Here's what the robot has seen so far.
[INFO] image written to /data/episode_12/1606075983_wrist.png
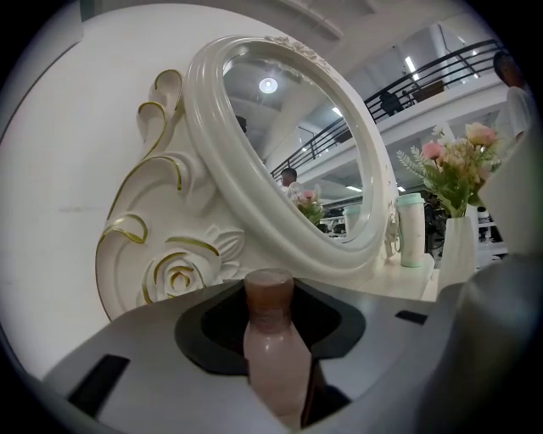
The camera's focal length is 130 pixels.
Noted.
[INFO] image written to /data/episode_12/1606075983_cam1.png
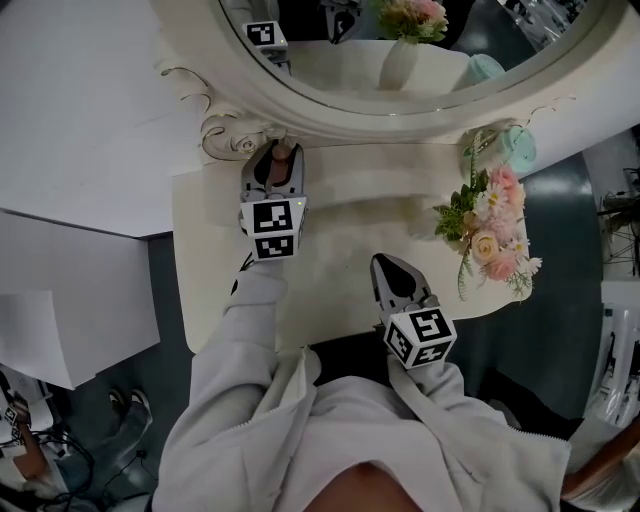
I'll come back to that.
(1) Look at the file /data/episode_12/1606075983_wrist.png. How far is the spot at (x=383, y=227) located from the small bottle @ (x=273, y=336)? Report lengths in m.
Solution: 0.330 metres
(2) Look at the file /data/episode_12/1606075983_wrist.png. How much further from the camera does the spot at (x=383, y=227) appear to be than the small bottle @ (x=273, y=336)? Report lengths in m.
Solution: 0.174 metres
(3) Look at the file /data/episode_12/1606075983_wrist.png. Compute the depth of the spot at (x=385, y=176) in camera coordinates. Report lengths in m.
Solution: 0.307 metres
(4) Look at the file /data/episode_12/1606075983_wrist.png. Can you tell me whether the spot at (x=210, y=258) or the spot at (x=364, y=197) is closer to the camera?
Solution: The spot at (x=210, y=258)
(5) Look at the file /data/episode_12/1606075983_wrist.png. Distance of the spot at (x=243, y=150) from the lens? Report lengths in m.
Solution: 0.108 metres
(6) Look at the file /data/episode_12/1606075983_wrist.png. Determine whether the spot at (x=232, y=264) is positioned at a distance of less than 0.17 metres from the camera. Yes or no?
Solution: Yes
